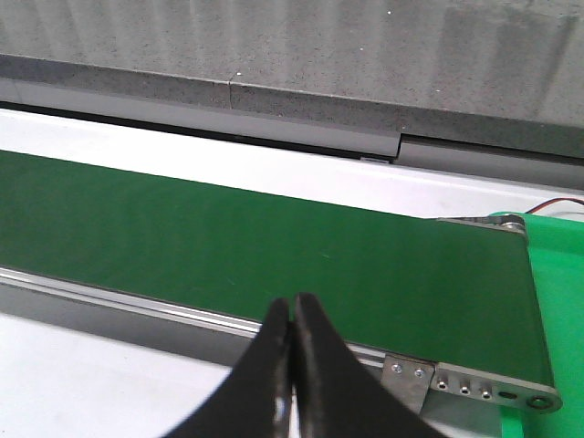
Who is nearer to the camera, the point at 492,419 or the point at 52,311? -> the point at 492,419
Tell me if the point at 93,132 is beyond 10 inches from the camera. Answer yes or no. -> yes
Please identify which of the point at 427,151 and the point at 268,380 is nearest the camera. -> the point at 268,380
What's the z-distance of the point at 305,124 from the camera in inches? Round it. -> about 24 inches
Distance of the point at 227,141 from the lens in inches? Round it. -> about 26 inches
